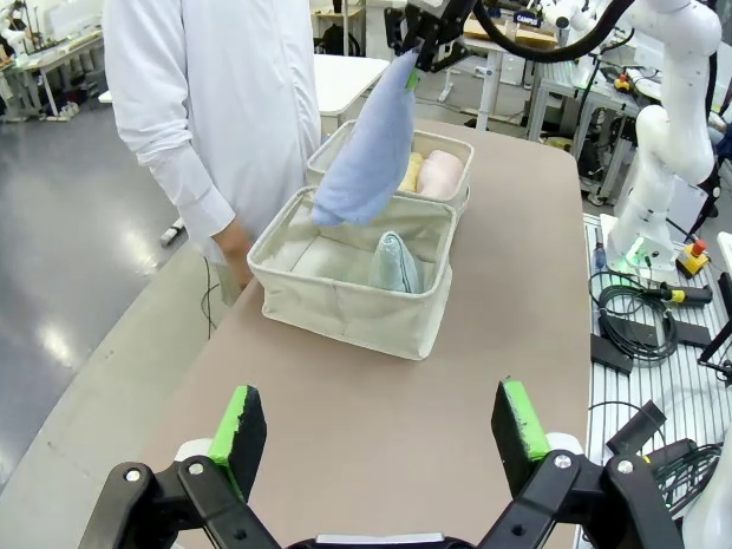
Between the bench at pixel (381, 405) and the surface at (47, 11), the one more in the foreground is the bench at pixel (381, 405).
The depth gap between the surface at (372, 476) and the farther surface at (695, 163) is 19.4 centimetres.
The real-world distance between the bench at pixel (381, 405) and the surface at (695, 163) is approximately 81.4 centimetres.
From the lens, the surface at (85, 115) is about 357.4 centimetres away.
